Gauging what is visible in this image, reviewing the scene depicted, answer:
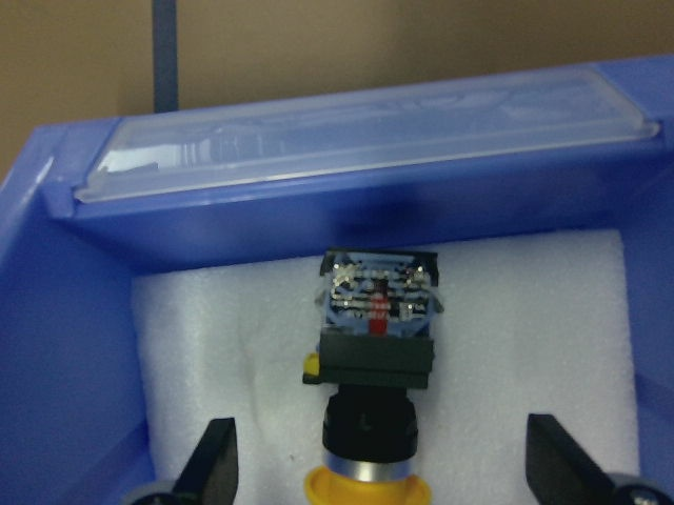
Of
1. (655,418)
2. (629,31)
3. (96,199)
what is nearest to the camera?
(96,199)

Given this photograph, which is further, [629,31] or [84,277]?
[629,31]

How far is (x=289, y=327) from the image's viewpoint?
199 mm

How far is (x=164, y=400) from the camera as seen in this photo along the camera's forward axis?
0.658ft

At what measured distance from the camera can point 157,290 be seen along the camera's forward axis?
0.200 m

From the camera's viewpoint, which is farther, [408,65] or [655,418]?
[408,65]

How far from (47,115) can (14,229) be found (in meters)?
0.098

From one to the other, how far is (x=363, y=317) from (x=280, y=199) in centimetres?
5.0

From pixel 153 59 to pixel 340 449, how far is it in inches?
7.07

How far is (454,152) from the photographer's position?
6.12 inches

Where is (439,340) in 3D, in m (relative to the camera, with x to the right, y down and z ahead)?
(0.038, 0.035, 0.198)

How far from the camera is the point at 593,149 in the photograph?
6.10 inches

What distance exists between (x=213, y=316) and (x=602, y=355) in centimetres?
15.8

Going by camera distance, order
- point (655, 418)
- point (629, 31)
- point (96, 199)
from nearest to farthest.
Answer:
point (96, 199) → point (655, 418) → point (629, 31)

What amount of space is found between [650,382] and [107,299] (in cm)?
20.8

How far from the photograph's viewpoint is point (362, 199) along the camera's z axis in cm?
16.1

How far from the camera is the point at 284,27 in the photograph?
8.39 inches

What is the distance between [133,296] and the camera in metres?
0.199

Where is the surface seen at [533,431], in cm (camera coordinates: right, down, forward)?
(5.3, 5.1, 14.0)

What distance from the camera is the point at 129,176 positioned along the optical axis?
161 mm

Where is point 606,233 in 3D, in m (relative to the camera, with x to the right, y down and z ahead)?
(0.104, -0.008, 0.196)

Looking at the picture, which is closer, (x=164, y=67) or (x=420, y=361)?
(x=420, y=361)

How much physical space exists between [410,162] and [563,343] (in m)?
0.103
